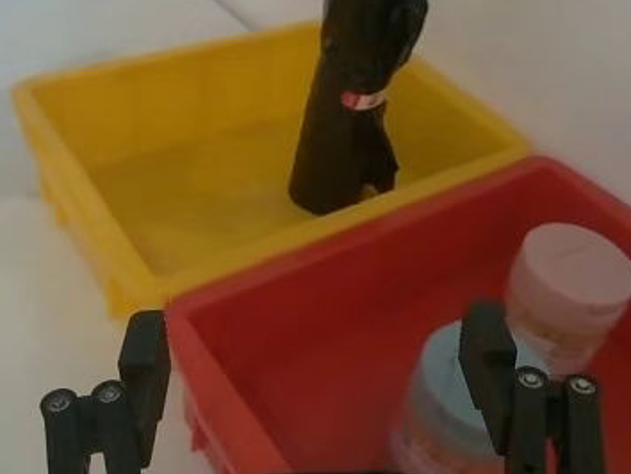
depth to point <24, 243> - 38 cm.
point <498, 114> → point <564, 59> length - 6 cm.
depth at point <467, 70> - 43 cm.
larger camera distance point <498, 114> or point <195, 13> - Point <195, 13>.
